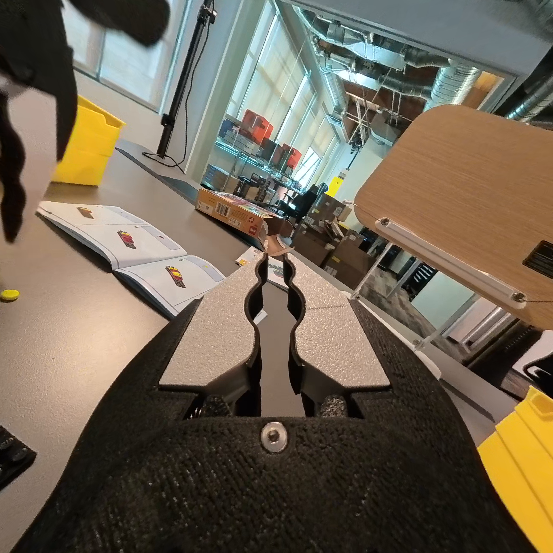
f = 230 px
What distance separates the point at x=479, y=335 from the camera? Looks like 3753 millimeters.
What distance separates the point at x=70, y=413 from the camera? Looks like 122 millimeters.
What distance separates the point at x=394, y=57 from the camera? Looks like 2866 millimeters.
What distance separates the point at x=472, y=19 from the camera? Looks like 1925 millimeters.
